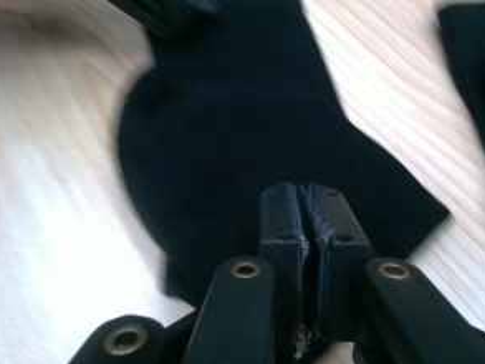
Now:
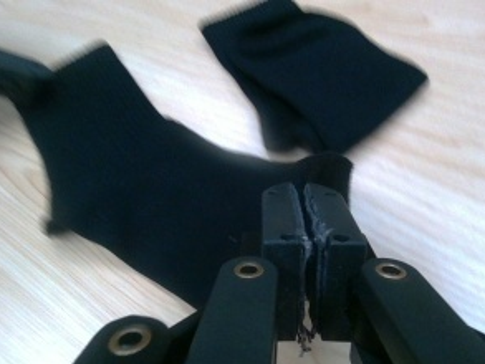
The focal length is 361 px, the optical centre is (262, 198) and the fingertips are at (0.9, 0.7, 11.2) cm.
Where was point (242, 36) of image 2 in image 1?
out of view
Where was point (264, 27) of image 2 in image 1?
out of view
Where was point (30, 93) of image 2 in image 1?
[177, 25]
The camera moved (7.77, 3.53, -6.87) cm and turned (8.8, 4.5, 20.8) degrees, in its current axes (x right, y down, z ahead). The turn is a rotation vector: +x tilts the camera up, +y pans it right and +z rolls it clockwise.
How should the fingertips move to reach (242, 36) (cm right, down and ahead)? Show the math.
Same point in image 1: out of view, so can't triangulate
Depth ≈ 24.4 cm
Right of the camera = (x − centre x) × depth / focal length = (242 − 262) × 24.4 / 361 = -1.4 cm
Down from the camera = (y − centre y) × depth / focal length = (36 − 198) × 24.4 / 361 = -10.9 cm
Offset = (right, down, depth) − fingertips = (-1.4, -10.9, 24.4) − (0.9, 0.7, 11.2) = (-2.3, -11.6, 13.2) cm
If I closed now, would that point be between the fingertips? no
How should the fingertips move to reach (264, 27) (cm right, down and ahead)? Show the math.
Same point in image 1: out of view, so can't triangulate
Depth ≈ 24.0 cm
Right of the camera = (x − centre x) × depth / focal length = (264 − 262) × 24.0 / 361 = 0.1 cm
Down from the camera = (y − centre y) × depth / focal length = (27 − 198) × 24.0 / 361 = -11.4 cm
Offset = (right, down, depth) − fingertips = (0.1, -11.4, 24.0) − (0.9, 0.7, 11.2) = (-0.8, -12.1, 12.8) cm
If I closed now, would that point be between the fingertips? no
